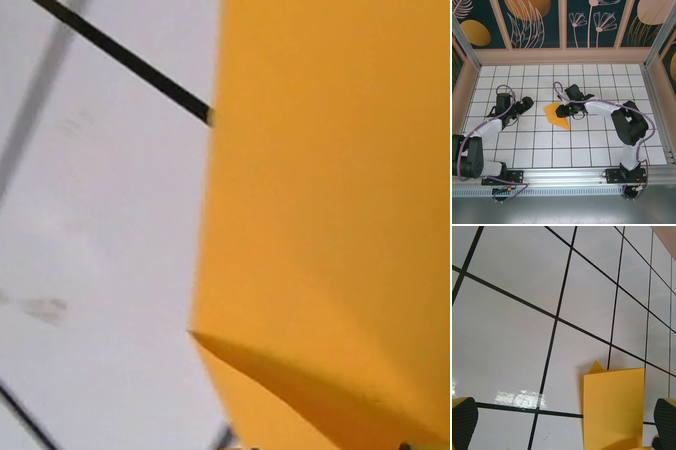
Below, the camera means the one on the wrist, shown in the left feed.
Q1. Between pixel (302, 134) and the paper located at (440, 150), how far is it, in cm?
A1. Around 3.2 cm.

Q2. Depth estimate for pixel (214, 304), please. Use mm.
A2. Around 159 mm.

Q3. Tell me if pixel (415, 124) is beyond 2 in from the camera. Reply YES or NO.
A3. YES.

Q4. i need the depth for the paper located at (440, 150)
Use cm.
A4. Around 11.1 cm.

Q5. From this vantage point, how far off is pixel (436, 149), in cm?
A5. Around 11.1 cm.

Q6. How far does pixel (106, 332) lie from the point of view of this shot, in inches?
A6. Around 7.2 in.

